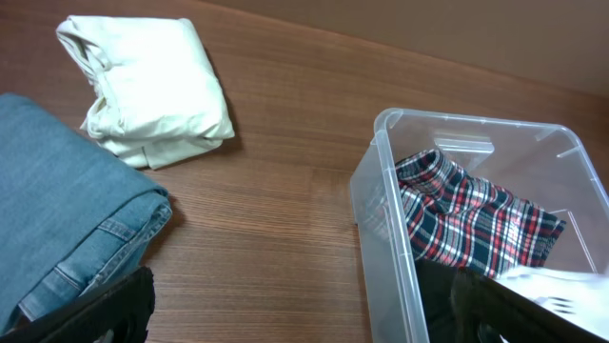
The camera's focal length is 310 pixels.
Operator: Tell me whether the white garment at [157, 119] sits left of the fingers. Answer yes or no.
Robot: Yes
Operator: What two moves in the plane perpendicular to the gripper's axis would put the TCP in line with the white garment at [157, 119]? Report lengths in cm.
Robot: 16.1 left / 2.4 down
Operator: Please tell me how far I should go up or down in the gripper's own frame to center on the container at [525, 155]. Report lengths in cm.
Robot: 9.3 down
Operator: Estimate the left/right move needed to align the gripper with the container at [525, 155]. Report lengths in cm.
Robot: 30.3 right
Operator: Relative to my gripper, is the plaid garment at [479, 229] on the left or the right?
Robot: right
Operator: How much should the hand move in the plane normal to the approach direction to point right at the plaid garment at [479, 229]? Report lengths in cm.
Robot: 21.3 right / 15.6 down
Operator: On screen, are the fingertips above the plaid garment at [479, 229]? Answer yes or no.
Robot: No
